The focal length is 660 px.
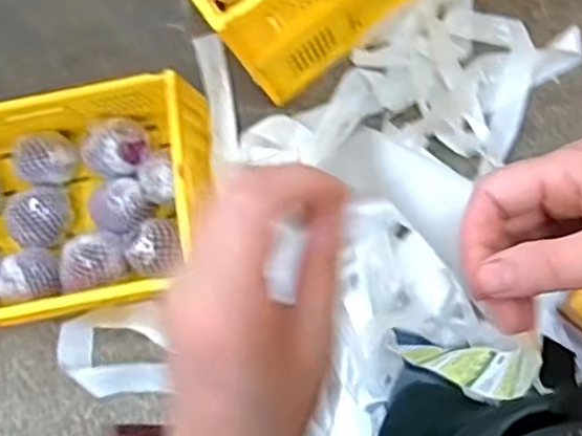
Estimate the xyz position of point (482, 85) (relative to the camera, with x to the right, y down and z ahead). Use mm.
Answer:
(420, -287, 1360)

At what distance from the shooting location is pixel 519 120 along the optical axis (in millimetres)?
1309

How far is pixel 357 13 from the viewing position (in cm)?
130.9

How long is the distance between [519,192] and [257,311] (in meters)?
0.113

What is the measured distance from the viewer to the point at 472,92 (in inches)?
53.20

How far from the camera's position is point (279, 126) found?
1.414 metres

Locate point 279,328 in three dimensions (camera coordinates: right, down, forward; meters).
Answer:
(-0.002, 0.037, 0.242)

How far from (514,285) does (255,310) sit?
10.1 centimetres

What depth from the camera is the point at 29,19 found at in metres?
1.533

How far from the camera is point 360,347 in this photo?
0.926 m

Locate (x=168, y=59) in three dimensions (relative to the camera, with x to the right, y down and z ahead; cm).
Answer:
(-26.8, -36.8, 153.2)

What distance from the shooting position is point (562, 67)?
131.2cm

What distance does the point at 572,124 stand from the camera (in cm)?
129.5

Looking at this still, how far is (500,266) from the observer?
0.258 meters

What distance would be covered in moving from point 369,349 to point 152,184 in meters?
0.629
